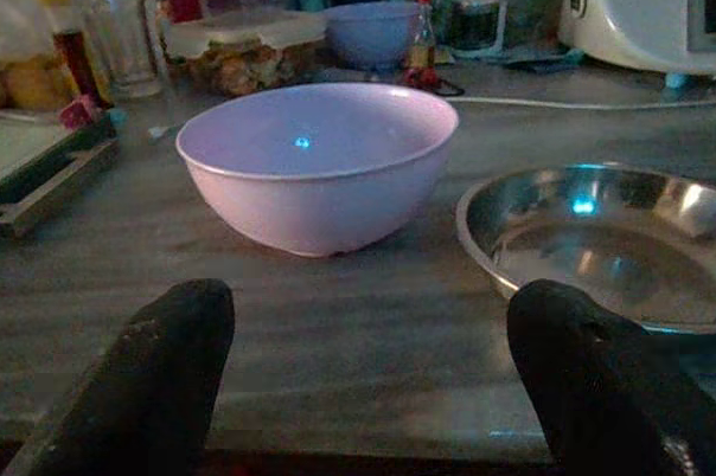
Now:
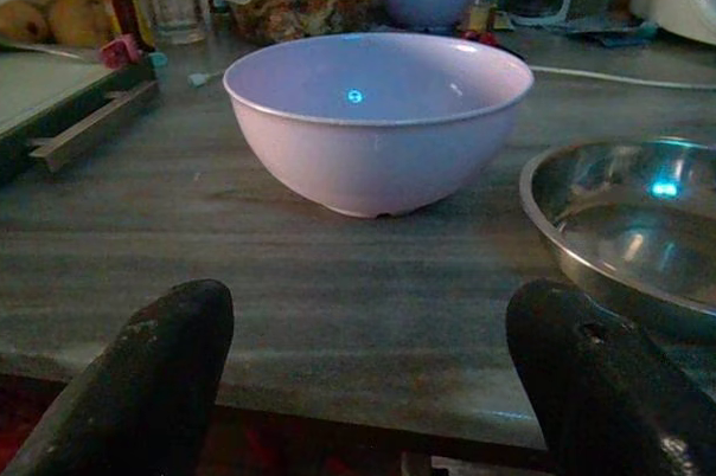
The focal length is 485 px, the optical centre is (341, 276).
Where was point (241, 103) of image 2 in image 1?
[194, 165]
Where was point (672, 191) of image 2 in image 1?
[590, 209]
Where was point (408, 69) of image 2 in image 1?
[351, 115]
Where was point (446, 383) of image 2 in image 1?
[399, 407]
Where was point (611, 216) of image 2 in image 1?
[543, 237]
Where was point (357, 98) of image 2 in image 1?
[306, 145]
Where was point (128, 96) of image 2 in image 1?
[90, 155]
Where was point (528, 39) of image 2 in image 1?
[467, 71]
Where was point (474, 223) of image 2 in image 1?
[421, 254]
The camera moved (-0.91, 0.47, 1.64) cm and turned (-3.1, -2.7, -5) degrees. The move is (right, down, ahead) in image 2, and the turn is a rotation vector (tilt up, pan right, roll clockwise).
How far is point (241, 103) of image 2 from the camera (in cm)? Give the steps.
Same point in image 1: (194, 165)
Lens distortion: small
Without the rotation = (194, 165) rotated by (3.1, 2.7, 5) degrees = (228, 127)
Parallax in y = 127 − 103 = 24 px
Pixels from centre = 127 − 276 = -149 px
Depth = (focal length × move down − pixels from centre × move ahead) / parallax = (485 × 0.47 − (-149) × 1.64) / 24 = (227.95 − (-244.36)) / 24 = 472.31 / 24 = 19.7 cm
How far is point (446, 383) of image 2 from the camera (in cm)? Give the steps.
Same point in image 1: (399, 407)
Lens distortion: small
Without the rotation = (399, 407) rotated by (3.1, 2.7, 5) degrees = (411, 385)
Parallax in x = 411 − 446 = -35 px
Pixels from centre = 411 − 341 = 70 px
Depth = (focal length × move right − pixels from centre × move ahead) / parallax = (485 × (-0.91) − 70 × 1.64) / (-35) = (-441.35 − 114.8) / (-35) = -556.15 / (-35) = 15.9 cm
